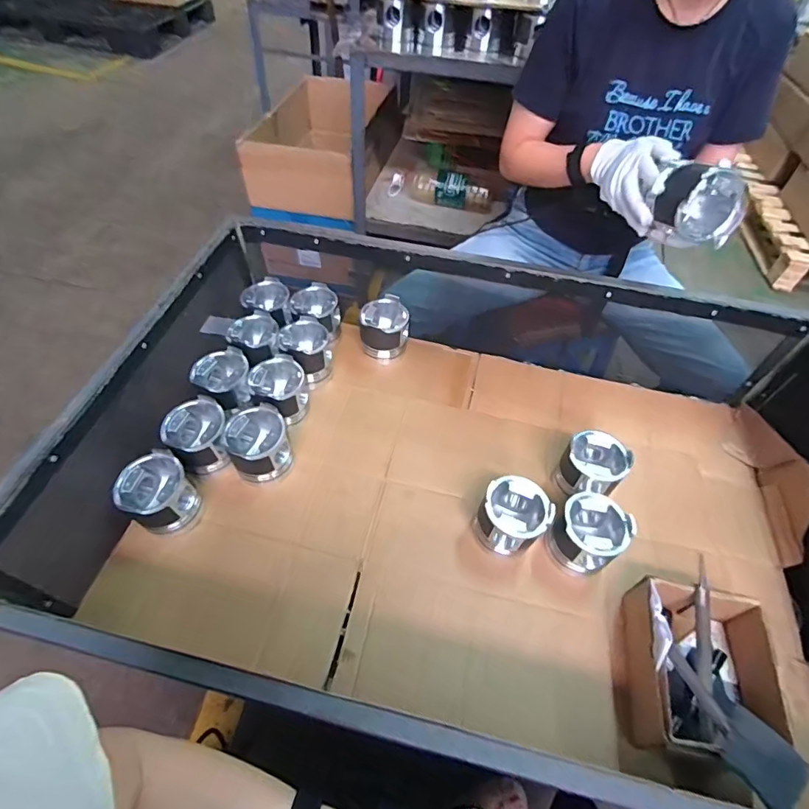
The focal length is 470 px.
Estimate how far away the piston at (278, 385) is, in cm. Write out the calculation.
Edge pixels: (288, 355), (288, 425)
Actual size ≈ 12.6 cm
Size in the image = 425 - 355 = 70 px
Depth = focal length * actual size / size in the image = 470 * 12.6 / 70 = 84.6 cm
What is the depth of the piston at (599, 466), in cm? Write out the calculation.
Edge pixels: (558, 462), (634, 462)
Actual size ≈ 13.0 cm
Size in the image = 634 - 558 = 76 px
Depth = focal length * actual size / size in the image = 470 * 13.0 / 76 = 80.4 cm
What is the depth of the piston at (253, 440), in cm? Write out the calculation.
Edge pixels: (259, 406), (258, 483)
Actual size ≈ 12.8 cm
Size in the image = sqrt((259 - 258)^2 + (483 - 406)^2) = 77 px
Depth = focal length * actual size / size in the image = 470 * 12.8 / 77 = 78.1 cm
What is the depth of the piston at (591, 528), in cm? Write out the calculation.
Edge pixels: (615, 503), (561, 565)
Actual size ≈ 12.8 cm
Size in the image = sqrt((615 - 561)^2 + (565 - 503)^2) = 82 px
Depth = focal length * actual size / size in the image = 470 * 12.8 / 82 = 73.4 cm
